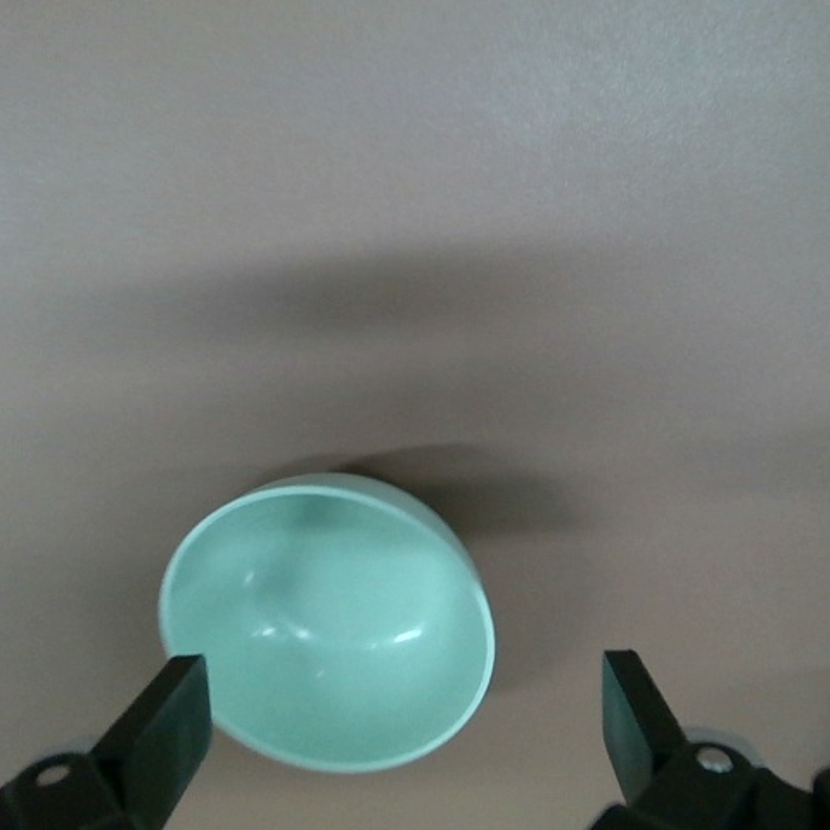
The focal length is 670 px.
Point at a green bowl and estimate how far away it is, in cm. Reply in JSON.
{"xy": [327, 595], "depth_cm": 31.2}
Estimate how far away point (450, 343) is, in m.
0.276
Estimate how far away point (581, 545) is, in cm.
30.1
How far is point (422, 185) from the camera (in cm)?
25.7
